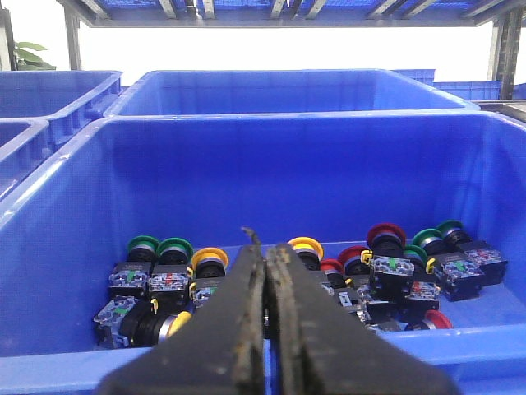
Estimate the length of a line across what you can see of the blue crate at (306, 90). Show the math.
Actual span ≈ 41.9 cm
Edge pixels: (124, 93), (438, 91)
Apparent span = √((438 - 124)² + (93 - 91)²) = 314 px
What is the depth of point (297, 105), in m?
0.759
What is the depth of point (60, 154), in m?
0.317
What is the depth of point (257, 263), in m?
0.109
